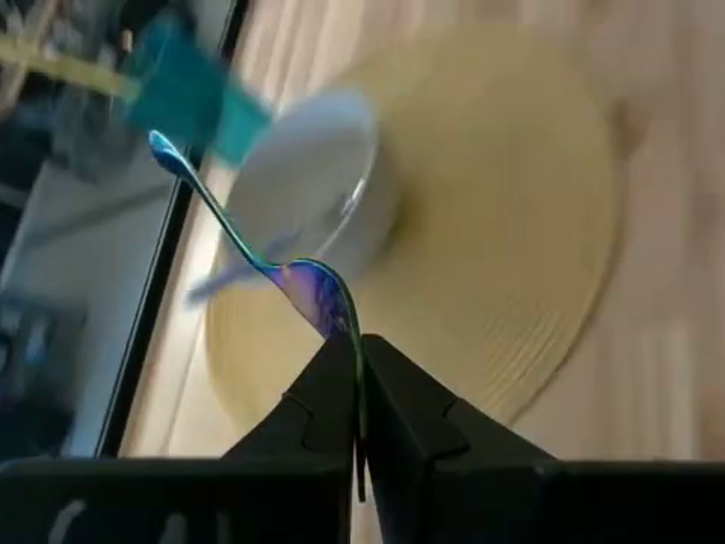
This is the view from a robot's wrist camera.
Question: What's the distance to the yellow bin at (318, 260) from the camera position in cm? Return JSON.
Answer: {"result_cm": null}

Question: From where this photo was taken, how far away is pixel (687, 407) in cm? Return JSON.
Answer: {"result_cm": 22}

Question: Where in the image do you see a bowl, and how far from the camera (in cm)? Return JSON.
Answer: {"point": [314, 173], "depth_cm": 39}

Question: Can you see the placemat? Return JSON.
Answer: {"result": true}

